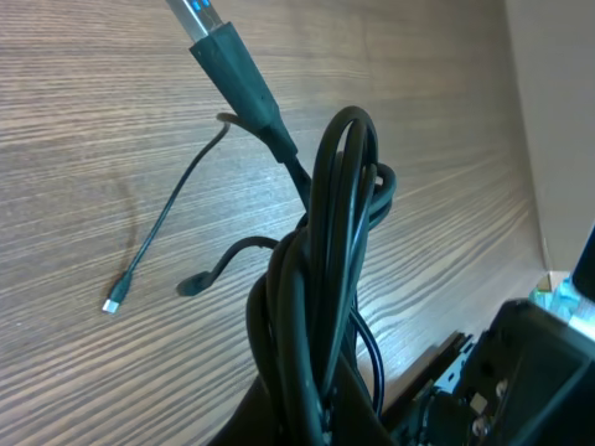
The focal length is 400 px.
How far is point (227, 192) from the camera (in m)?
0.34
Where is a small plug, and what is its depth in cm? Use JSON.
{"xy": [195, 284], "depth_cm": 31.1}
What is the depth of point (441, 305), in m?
0.56
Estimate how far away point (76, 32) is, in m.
0.26
